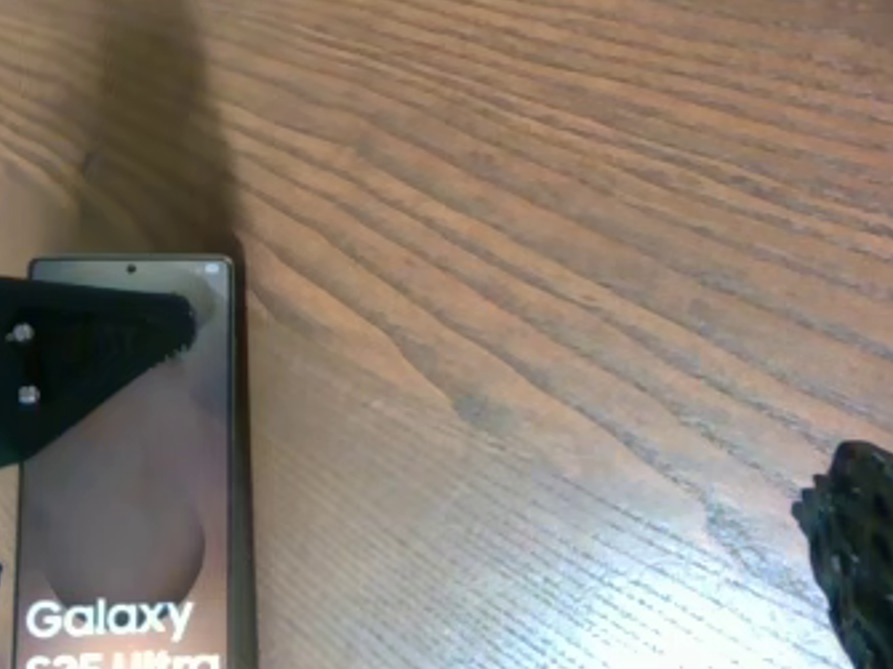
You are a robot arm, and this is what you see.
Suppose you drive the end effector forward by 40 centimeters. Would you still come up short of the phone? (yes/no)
No.
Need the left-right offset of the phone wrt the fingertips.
8.1 centimeters to the left to line up with the phone.
